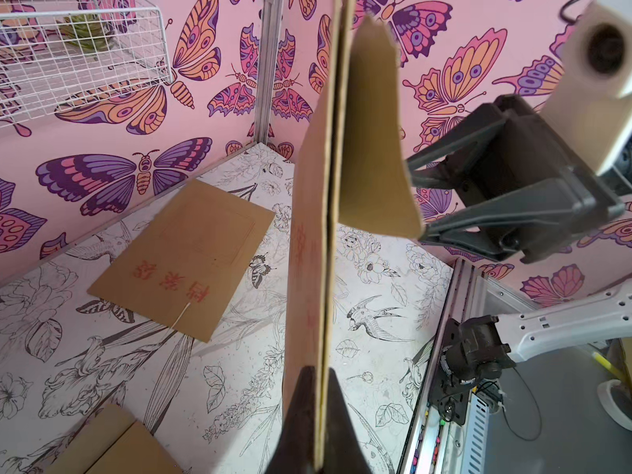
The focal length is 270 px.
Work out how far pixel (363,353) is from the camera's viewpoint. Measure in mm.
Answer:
547mm
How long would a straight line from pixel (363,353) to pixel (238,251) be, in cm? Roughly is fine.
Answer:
34cm
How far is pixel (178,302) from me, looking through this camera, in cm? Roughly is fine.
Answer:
51cm
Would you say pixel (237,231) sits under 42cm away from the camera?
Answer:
no
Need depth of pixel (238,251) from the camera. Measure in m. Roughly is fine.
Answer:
0.62m
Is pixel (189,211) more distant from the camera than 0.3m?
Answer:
yes
